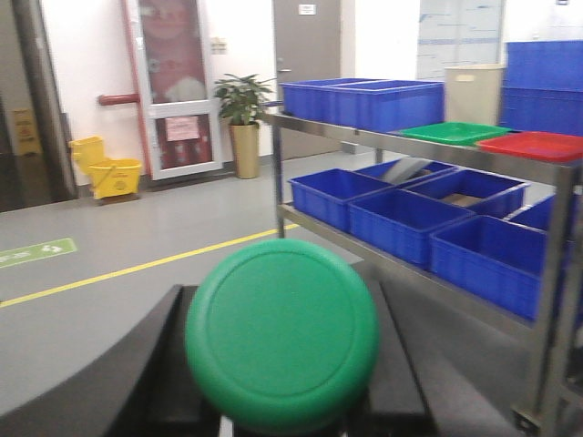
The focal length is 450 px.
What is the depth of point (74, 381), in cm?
7.7
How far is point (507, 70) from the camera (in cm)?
159.6
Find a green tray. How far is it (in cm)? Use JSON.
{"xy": [448, 129], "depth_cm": 169.0}
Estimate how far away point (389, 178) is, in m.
2.492
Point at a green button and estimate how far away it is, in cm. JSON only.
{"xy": [282, 330], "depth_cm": 8.1}
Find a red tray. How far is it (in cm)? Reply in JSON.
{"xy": [543, 146], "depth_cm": 130.2}
